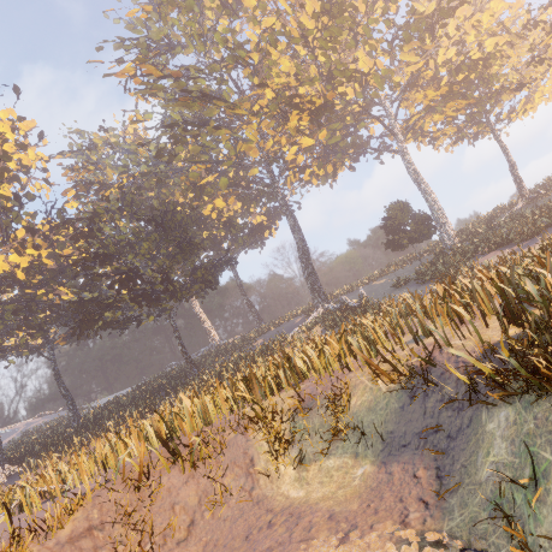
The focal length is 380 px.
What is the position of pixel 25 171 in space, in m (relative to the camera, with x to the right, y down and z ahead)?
(-28.60, -12.11, 45.63)

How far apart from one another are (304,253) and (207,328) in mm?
23451

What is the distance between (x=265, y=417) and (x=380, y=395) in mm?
2850

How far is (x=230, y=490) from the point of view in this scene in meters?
8.37

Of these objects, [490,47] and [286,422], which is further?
[490,47]

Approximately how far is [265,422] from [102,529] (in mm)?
3707

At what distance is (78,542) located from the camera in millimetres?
7381

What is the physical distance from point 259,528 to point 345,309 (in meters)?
22.5

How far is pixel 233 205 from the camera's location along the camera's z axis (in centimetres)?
4934

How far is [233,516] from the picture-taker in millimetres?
7661

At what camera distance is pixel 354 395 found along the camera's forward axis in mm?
8570

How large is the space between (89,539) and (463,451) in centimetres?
692

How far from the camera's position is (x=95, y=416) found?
3902 centimetres

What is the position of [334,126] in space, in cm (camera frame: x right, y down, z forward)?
(545, -1358, 3437)

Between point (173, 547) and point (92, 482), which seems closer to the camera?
point (173, 547)

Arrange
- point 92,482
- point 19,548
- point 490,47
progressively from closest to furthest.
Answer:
point 19,548 → point 92,482 → point 490,47

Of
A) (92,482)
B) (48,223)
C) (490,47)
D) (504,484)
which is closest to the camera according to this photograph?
(504,484)

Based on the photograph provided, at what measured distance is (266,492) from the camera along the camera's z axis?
807cm

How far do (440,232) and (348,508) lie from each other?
1208 inches

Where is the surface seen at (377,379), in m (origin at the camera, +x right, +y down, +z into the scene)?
(2.26, 2.27, 8.44)

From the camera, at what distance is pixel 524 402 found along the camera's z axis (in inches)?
195

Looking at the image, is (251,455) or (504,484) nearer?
(504,484)

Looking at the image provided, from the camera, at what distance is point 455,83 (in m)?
32.9
